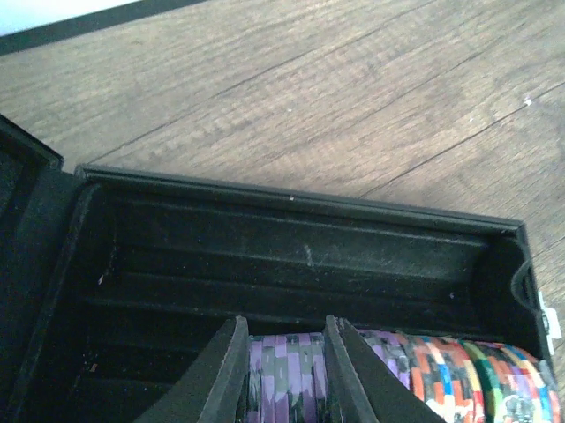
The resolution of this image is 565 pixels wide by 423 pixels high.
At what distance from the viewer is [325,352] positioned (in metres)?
0.095

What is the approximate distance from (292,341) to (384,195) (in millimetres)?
118

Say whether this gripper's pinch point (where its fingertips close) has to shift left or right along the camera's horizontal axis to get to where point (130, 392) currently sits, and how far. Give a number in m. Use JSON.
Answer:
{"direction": "left", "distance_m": 0.060}

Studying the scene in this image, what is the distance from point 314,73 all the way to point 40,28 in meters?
0.168

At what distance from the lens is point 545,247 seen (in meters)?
0.197

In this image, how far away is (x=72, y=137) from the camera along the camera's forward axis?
18.2cm

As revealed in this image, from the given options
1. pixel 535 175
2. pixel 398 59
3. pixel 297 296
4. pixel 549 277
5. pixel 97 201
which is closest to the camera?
pixel 97 201

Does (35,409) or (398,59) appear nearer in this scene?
(35,409)

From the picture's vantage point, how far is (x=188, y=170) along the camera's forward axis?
18.4 centimetres

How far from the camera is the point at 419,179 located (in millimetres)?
202

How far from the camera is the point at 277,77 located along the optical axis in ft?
0.705

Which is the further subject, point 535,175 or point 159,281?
point 535,175

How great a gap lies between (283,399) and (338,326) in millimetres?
24

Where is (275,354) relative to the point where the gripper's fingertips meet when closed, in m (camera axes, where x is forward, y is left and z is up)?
(0.001, 0.003, -0.004)

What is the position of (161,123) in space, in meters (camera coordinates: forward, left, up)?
(0.192, 0.069, 0.051)

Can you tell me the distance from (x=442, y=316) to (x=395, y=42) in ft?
0.611

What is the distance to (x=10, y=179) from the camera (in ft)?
0.414

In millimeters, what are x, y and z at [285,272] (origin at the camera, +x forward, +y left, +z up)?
(164, 0, -28)

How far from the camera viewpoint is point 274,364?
93mm

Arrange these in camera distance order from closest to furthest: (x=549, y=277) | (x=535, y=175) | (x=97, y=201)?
(x=97, y=201), (x=549, y=277), (x=535, y=175)

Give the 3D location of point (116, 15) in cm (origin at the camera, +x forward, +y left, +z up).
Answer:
(21.6, 10.8, 12.6)

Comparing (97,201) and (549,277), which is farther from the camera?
(549,277)

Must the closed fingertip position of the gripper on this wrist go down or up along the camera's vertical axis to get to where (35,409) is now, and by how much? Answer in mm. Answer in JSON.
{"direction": "down", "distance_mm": 29}

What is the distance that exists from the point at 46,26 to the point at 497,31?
1.022ft

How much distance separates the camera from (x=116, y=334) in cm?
13.7

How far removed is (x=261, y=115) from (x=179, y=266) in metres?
0.100

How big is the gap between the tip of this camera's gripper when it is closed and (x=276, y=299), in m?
0.059
